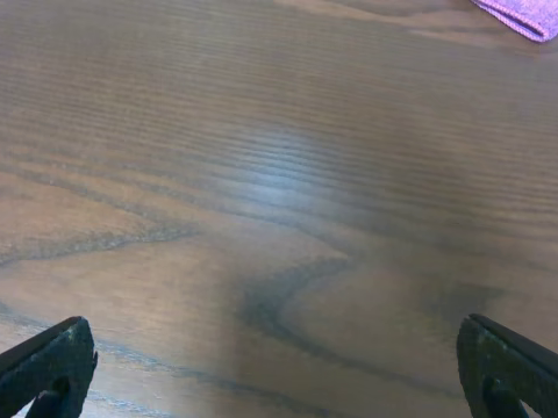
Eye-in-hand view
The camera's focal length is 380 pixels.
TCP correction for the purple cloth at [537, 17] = 19.4 centimeters to the right; 8.4 centimeters up.
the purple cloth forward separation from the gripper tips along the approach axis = 23.5 centimeters.
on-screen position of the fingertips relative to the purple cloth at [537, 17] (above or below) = Below.
